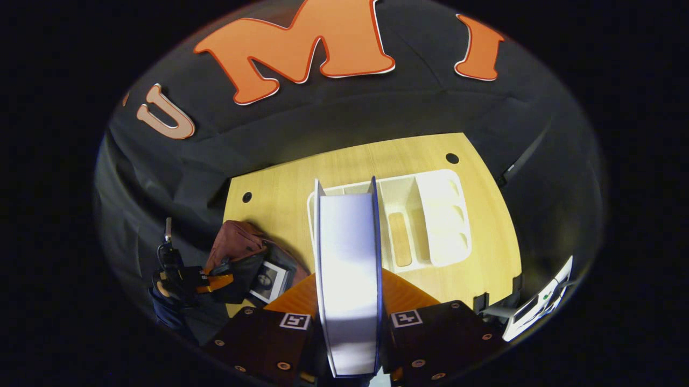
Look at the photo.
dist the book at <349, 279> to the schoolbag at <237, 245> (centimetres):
47.1
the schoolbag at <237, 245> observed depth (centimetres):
44.6
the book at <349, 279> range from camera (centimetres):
9.6
